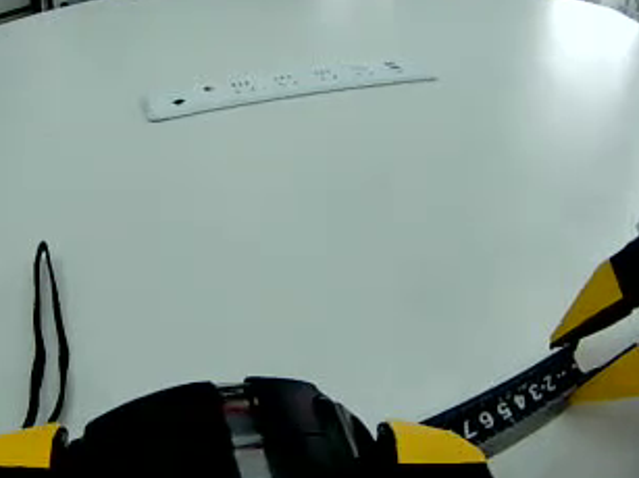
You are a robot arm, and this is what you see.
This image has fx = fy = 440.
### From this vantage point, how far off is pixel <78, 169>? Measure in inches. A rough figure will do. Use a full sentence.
Pixel <78, 169> appears at a camera distance of 11 inches.

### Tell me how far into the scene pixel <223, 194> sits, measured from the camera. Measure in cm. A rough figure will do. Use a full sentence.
From the lens, pixel <223, 194> is about 27 centimetres away.

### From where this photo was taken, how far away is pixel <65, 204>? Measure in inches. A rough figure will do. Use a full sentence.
The range from the camera to pixel <65, 204> is 10 inches.

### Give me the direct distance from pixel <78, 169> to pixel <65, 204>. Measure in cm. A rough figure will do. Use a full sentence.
In the real scene, pixel <78, 169> and pixel <65, 204> are separated by 4 centimetres, point to point.

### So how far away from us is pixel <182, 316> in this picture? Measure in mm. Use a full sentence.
Pixel <182, 316> has a depth from the camera of 204 millimetres.

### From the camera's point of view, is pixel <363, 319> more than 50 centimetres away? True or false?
false

